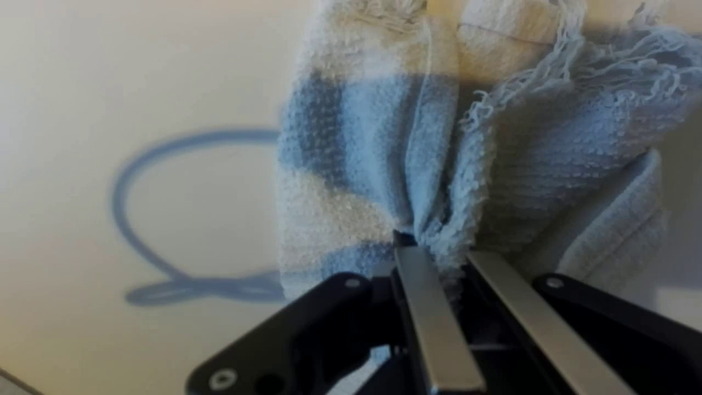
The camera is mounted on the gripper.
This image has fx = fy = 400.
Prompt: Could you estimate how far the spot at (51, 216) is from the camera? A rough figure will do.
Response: 20 centimetres

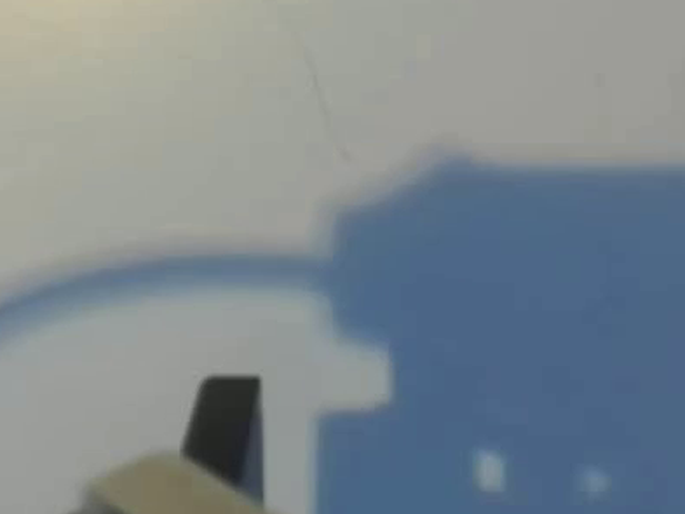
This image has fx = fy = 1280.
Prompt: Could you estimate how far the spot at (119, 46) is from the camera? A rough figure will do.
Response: 24 centimetres

